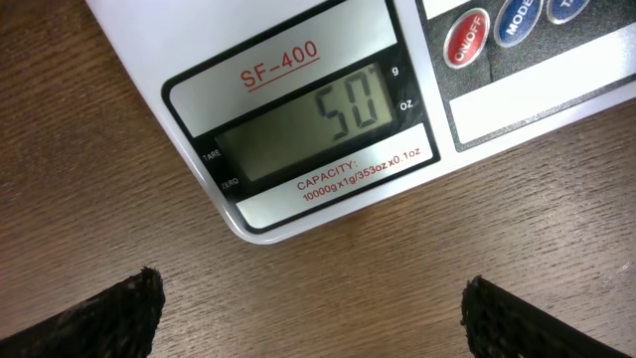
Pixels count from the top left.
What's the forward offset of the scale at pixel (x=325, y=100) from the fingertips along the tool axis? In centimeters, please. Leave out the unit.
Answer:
2.3
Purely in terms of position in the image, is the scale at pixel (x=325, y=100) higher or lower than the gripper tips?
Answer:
higher
